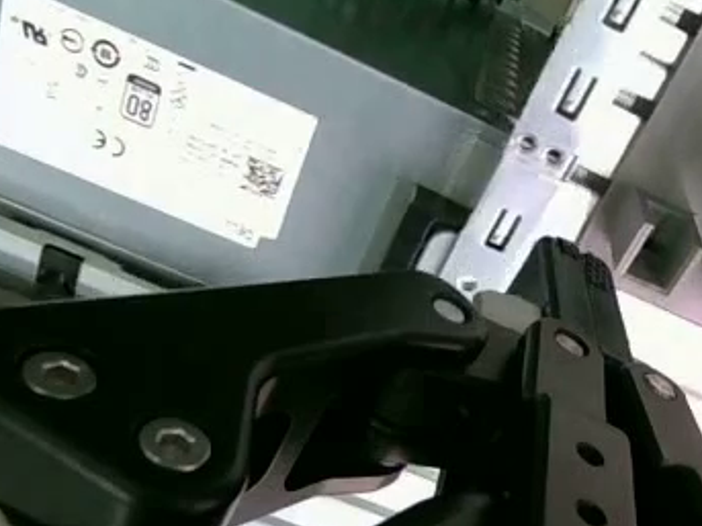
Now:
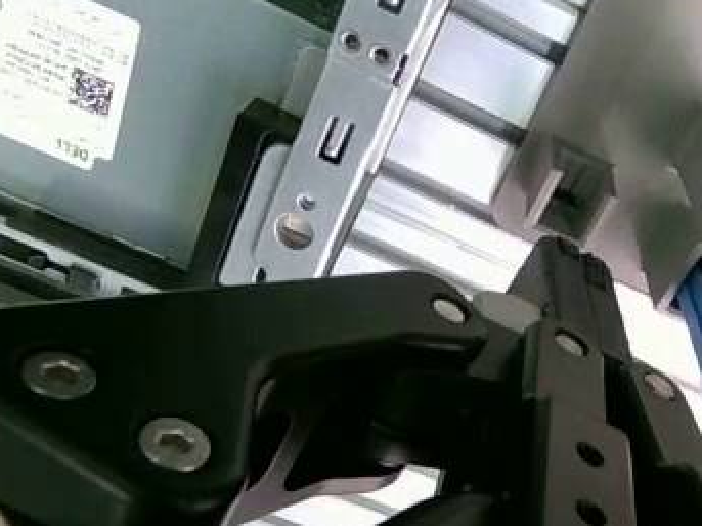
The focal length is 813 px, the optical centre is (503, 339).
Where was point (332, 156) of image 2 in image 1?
[497, 244]
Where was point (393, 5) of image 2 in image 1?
[570, 111]
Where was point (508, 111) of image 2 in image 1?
[593, 162]
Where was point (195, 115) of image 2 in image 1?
[359, 200]
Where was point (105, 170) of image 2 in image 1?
[269, 249]
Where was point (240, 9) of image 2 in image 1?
[412, 106]
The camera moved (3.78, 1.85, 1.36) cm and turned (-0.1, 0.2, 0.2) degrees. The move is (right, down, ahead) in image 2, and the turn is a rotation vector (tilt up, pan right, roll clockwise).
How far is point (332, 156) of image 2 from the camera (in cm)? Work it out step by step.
Match in image 1: (497, 244)
Lens distortion: small
Without the rotation = (497, 244) rotated by (0.1, -0.2, -0.2) degrees = (494, 243)
Shift in x = 494 - 332 = 162 px
Pixels from centre = 494 - 503 = -9 px
Depth = (focal length × move right - pixels from centre × move ahead) / shift = (813 × 3.78 - (-9) × 1.36) / 162 = (3073.14 - (-12.24)) / 162 = 3085.38 / 162 = 19.0 cm
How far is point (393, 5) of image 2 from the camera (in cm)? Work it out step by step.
Match in image 1: (570, 111)
Lens distortion: small
Without the rotation = (570, 111) rotated by (0.1, -0.2, -0.2) degrees = (566, 109)
Shift in x = 566 - 393 = 173 px
Pixels from centre = 566 - 503 = 63 px
Depth = (focal length × move right - pixels from centre × move ahead) / shift = (813 × 3.78 - 63 × 1.36) / 173 = (3073.14 - 85.68) / 173 = 2987.46 / 173 = 17.3 cm
